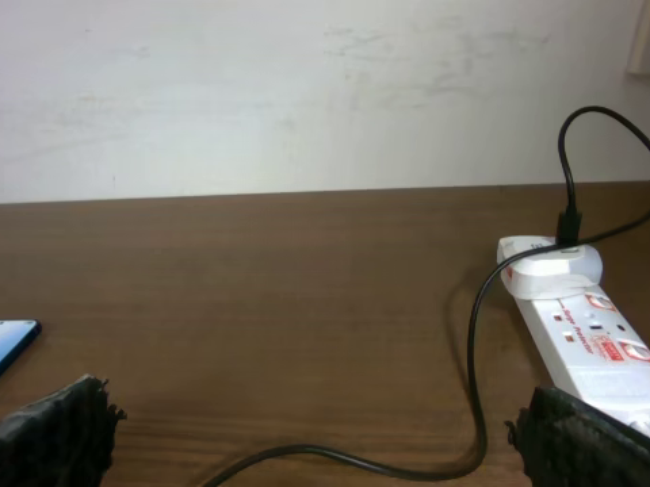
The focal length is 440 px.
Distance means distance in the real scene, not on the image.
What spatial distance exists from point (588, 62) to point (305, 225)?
396 mm

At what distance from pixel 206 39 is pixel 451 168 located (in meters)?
0.359

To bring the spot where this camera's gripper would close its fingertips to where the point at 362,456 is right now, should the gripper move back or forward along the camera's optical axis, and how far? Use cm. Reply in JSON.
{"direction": "forward", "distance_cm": 17.2}

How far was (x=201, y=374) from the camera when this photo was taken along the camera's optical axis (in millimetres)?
333

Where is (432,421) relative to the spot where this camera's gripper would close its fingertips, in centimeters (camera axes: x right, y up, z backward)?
(7.1, -8.1, -19.1)

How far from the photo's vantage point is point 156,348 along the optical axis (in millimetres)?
362

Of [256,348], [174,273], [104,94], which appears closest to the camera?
[256,348]

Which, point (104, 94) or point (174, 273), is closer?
point (174, 273)

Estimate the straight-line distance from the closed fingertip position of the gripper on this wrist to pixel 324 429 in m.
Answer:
0.209

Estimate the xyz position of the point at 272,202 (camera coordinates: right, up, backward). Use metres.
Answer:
(-0.072, 0.057, -0.607)

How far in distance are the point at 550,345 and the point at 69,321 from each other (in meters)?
0.405

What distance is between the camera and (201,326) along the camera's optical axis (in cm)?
38.4

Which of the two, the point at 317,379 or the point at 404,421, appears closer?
the point at 404,421

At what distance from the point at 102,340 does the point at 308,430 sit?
0.676 ft

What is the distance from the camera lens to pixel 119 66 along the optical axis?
1.829ft

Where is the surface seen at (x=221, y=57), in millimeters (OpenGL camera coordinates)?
(-130, 234, -547)

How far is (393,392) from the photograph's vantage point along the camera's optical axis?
0.307m

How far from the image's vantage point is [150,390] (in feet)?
1.057

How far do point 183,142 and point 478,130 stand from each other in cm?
39.8

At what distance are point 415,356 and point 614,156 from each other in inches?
17.82

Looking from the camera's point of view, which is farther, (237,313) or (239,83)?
(239,83)

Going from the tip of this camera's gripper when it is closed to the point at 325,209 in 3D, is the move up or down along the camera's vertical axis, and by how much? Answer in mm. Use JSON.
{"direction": "up", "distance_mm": 80}

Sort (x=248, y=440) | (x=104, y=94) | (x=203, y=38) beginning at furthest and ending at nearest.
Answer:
1. (x=104, y=94)
2. (x=203, y=38)
3. (x=248, y=440)

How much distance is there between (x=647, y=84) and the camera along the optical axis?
0.540 metres

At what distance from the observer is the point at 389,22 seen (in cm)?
51.9

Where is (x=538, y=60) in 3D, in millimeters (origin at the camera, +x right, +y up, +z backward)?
(259, 223, -532)

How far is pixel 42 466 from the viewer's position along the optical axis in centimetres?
7.3
